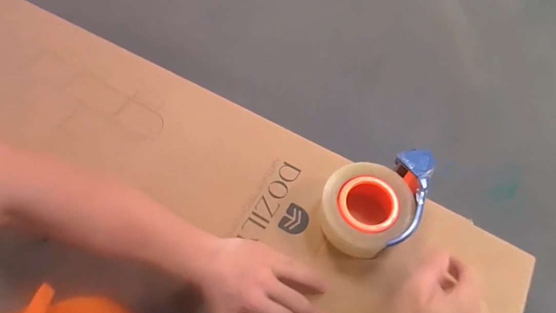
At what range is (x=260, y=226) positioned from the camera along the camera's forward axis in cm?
45.2

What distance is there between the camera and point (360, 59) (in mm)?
743

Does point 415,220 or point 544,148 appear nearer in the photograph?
point 415,220

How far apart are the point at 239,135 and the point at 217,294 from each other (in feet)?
0.804

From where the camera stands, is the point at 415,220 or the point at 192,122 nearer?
the point at 415,220

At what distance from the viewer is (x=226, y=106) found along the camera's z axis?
54.6 cm

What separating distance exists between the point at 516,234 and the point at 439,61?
0.399 meters

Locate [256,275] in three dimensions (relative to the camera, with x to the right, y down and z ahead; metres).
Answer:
(-0.025, 0.140, 0.382)

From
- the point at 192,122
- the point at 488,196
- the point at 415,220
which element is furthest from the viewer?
the point at 488,196

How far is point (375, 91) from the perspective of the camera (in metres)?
0.791

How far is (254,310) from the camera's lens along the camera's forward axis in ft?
1.222

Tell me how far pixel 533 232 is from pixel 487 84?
366 millimetres

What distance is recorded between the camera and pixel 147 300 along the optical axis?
1.147 meters

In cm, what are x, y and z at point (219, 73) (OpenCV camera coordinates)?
(-24.4, -34.6, 134.6)

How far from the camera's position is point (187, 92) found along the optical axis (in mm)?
559

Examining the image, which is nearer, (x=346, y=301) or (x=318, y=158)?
(x=346, y=301)

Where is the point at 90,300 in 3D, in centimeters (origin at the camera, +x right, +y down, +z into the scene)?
(-35.3, 27.2, 61.0)

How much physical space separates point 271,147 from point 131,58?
1.073 ft

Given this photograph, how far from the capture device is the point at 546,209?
55.5 centimetres

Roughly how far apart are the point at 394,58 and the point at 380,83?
64 millimetres

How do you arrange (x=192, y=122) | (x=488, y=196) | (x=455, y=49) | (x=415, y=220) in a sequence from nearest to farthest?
1. (x=415, y=220)
2. (x=192, y=122)
3. (x=488, y=196)
4. (x=455, y=49)

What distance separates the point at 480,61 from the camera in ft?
2.441

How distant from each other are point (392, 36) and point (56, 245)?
1.466 m
